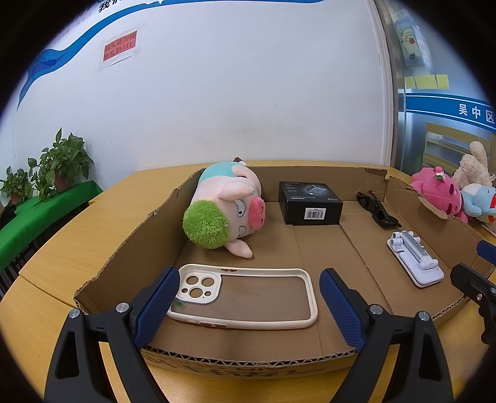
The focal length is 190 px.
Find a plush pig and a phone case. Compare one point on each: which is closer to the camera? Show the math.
Plush pig: at (223, 211), depth ≈ 22.2 cm
Phone case: at (248, 296), depth ≈ 19.0 cm
Comparison: 19.0 < 22.2
Answer: phone case
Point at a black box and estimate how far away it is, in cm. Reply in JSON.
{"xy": [310, 203], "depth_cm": 29.9}
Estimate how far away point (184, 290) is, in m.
0.198
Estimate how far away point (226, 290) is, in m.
0.198
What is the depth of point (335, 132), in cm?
78.0
